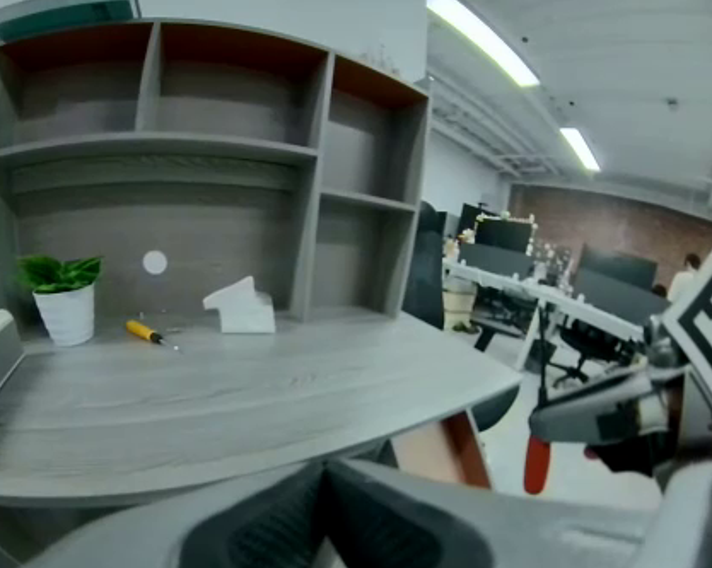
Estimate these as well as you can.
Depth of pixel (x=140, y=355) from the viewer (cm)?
29.6 cm

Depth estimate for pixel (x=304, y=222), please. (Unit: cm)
50.6 cm

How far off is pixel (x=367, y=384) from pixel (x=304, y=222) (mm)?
331 mm

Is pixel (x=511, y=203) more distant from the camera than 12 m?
no

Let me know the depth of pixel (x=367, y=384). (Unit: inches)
13.5 in

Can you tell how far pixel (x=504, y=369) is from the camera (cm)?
46.4 cm

